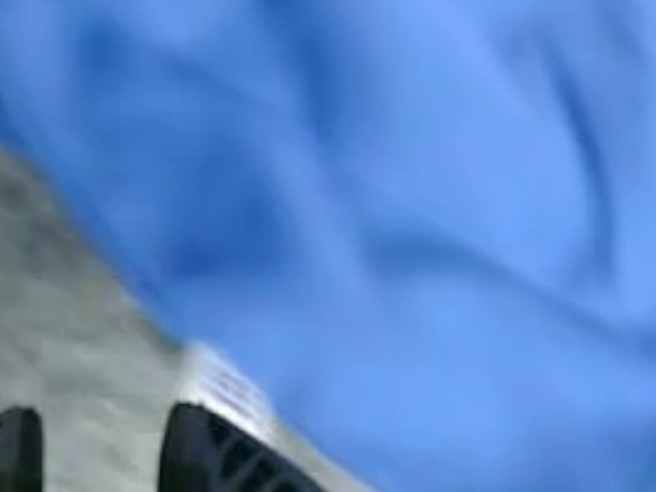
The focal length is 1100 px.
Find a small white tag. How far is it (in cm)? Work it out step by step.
Position in the image: (212, 382)
Edges: (181, 368), (272, 412)
Apparent span = √((272 - 181)² + (412 - 368)²) = 101 px
True span ≈ 1.7 cm
Depth = focal length × true span / apparent span = 1100 × 1.7 / 101 = 18.5 cm
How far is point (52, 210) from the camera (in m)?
0.199
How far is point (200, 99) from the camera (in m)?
0.201
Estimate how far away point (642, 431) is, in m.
0.190
